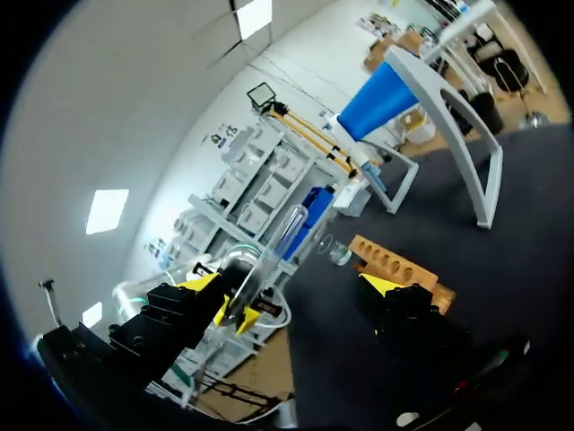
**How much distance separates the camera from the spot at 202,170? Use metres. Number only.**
2.38

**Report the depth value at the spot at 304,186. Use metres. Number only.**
2.50

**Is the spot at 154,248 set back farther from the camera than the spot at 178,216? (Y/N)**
Y.

